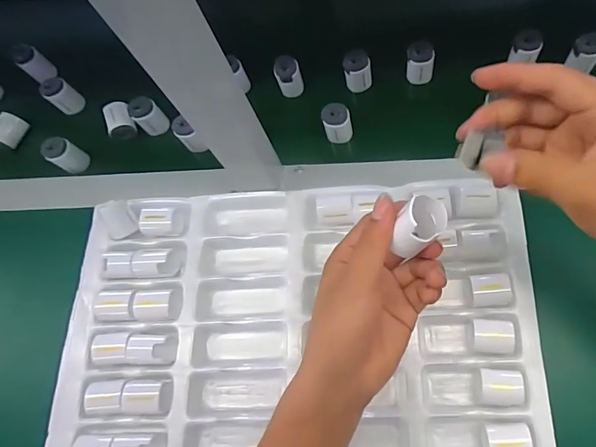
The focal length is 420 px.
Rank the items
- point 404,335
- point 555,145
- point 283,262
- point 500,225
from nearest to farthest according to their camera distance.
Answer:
point 555,145 → point 404,335 → point 500,225 → point 283,262

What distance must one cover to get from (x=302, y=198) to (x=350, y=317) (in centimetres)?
20.0

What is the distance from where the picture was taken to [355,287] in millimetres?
268

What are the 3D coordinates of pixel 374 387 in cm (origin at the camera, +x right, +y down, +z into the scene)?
(5.2, 11.2, 27.8)

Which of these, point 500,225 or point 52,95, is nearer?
point 500,225

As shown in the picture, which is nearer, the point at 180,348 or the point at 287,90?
the point at 180,348

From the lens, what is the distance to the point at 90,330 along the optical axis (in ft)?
1.46

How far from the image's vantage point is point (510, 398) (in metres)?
0.33

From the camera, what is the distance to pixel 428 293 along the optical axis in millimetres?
271

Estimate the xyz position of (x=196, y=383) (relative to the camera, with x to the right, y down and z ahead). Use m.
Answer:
(-0.094, 0.152, 0.410)

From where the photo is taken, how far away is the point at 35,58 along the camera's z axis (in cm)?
58.9

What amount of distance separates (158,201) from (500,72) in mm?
374

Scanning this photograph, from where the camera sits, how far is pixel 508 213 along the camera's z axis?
389mm

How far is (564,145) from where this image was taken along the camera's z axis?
0.25 metres

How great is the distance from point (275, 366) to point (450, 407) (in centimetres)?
16.7

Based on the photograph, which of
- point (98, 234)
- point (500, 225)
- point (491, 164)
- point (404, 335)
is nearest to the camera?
point (491, 164)

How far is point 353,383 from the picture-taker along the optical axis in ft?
0.89

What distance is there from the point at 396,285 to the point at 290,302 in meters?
0.15

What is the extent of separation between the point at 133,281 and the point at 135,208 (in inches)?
3.24

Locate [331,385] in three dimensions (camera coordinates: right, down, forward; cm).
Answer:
(2.2, 10.7, 27.2)

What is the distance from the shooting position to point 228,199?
46.0 cm

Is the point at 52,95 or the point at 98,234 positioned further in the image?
the point at 52,95

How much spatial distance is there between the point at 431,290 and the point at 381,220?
0.06 meters
